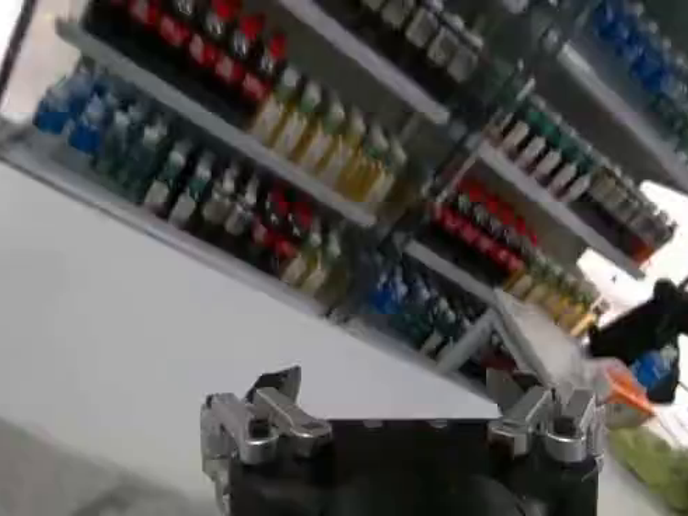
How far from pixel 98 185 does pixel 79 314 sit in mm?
965

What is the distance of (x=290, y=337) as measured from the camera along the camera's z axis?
0.526m

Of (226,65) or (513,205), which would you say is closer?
(226,65)

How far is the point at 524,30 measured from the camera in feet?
3.818

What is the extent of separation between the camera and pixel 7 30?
5.151 ft

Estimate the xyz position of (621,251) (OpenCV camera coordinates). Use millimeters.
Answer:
(982, -22, 1573)

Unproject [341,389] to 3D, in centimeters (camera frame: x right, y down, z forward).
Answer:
(-0.2, 14.4, 50.8)

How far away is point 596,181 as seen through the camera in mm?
1433

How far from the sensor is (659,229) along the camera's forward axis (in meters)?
1.526

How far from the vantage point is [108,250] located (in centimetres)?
46.0

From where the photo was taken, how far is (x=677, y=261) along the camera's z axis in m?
2.103

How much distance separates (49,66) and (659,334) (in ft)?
6.177

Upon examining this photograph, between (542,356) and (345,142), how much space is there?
0.755 metres

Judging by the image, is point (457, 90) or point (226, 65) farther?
point (457, 90)

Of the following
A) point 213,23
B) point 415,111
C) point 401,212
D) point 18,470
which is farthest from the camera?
point 415,111

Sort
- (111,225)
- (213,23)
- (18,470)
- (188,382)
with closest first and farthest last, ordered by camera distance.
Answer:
(18,470) < (188,382) < (111,225) < (213,23)

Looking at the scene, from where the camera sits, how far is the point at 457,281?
1475mm

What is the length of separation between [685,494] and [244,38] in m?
1.362

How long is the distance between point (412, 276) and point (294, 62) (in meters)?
0.778

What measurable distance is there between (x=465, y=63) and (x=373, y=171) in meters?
0.381

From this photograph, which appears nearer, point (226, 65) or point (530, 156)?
point (226, 65)

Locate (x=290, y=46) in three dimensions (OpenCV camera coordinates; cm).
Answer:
(-15.7, -63.2, 140.2)

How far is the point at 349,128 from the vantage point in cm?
126.0
